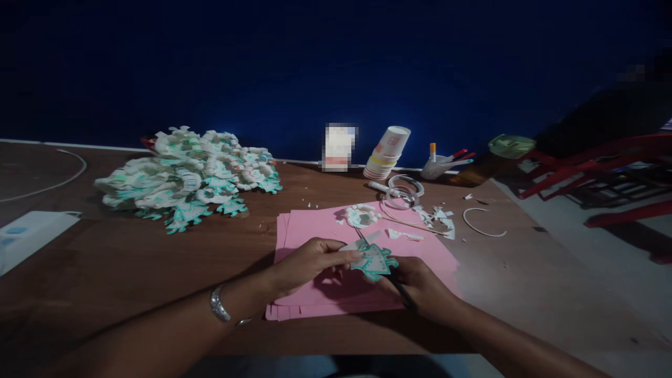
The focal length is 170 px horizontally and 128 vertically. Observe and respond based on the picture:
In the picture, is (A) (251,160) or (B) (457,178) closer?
(A) (251,160)

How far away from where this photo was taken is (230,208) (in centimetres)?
35.3

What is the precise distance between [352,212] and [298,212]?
0.12m

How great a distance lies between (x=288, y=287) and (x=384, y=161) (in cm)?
38.3

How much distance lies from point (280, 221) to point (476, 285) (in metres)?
0.38

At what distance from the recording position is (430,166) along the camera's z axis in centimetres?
47.5

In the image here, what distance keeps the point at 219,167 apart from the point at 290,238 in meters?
0.25

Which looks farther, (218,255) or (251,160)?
(251,160)

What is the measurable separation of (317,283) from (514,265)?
0.38m

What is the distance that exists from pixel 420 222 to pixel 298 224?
27.0 centimetres

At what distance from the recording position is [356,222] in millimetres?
357

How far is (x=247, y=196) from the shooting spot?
1.273 ft

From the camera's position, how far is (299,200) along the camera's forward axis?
0.40 metres

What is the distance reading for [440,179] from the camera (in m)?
0.52

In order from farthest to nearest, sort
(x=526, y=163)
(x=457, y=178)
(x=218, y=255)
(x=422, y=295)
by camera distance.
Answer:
(x=526, y=163) → (x=457, y=178) → (x=218, y=255) → (x=422, y=295)

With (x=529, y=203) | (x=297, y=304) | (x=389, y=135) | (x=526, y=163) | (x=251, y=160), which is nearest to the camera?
(x=297, y=304)

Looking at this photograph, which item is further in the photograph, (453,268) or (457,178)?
(457,178)

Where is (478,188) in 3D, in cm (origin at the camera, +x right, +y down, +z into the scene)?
(43.9, -0.7, 49.5)

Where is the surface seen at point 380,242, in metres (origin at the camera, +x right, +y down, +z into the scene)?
(0.100, 0.136, 0.331)

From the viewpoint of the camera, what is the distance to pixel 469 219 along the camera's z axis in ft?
1.30

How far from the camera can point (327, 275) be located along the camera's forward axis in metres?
0.28

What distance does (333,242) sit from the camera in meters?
0.25

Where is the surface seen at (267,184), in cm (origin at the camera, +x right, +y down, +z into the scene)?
(-15.5, -2.1, 41.2)
